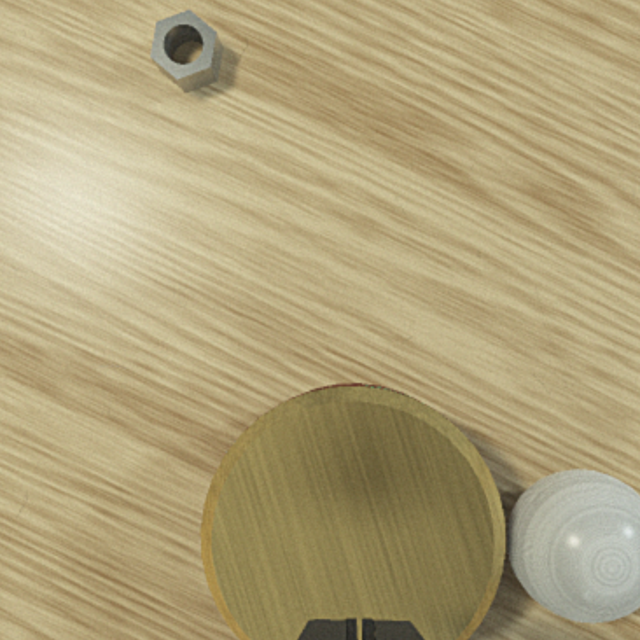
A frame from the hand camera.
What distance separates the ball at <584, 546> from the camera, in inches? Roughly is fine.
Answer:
About 6 inches.
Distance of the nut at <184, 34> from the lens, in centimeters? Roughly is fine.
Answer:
About 21 centimeters.
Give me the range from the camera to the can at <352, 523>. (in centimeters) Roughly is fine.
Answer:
About 16 centimeters.
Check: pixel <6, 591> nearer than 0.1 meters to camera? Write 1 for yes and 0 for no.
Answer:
0
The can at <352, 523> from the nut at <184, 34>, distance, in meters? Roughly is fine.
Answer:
About 0.16 meters.
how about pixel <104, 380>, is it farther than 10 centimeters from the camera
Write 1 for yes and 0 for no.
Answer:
1
